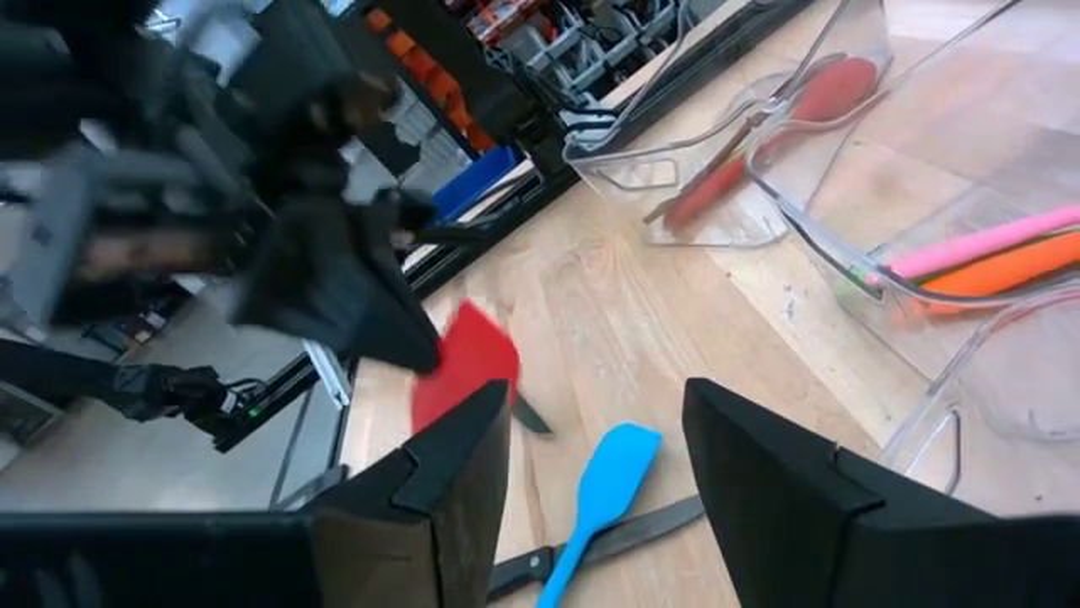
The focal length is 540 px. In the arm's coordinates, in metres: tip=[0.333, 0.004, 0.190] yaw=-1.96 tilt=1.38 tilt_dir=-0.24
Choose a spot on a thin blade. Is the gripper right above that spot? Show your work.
Thin blade: at (643, 529)
Spot straight below the gripper: below the picture
Offset right in the picture ≈ -0.082 m
Offset up in the picture ≈ 0.095 m
Picture right, in the arm's axes = (cos(yaw), sin(yaw)) = (cos(-1.96), sin(-1.96)) = (-0.379, -0.925)
Picture up, in the arm's axes = (-sin(yaw), cos(yaw)) = (0.925, -0.379)
Move = offset right * picture right + offset up * picture up = -0.082 * (-0.379, -0.925) + 0.095 * (0.925, -0.379) = (0.119, 0.040) m
New position = tip + move = (0.333, 0.004) + (0.119, 0.040) = (0.452, 0.044) m
Length of the move = sqrt(0.119^2 + 0.040^2) = 0.126 m
Lined up (within 0.02 m)? 0.126 >= 0.02, so no
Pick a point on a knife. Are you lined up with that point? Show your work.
Knife: at (527, 568)
Spot straight below the gripper: below the picture
Offset right in the picture ≈ -0.157 m
Offset up in the picture ≈ 0.095 m
Picture right, in the arm's axes = (cos(yaw), sin(yaw)) = (cos(-1.96), sin(-1.96)) = (-0.379, -0.925)
Picture up, in the arm's axes = (-sin(yaw), cos(yaw)) = (0.925, -0.379)
Move = offset right * picture right + offset up * picture up = -0.157 * (-0.379, -0.925) + 0.095 * (0.925, -0.379) = (0.147, 0.109) m
New position = tip + move = (0.333, 0.004) + (0.147, 0.109) = (0.480, 0.113) m
Length of the move = sqrt(0.147^2 + 0.109^2) = 0.183 m
Lined up (within 0.02 m)? 0.183 >= 0.02, so no
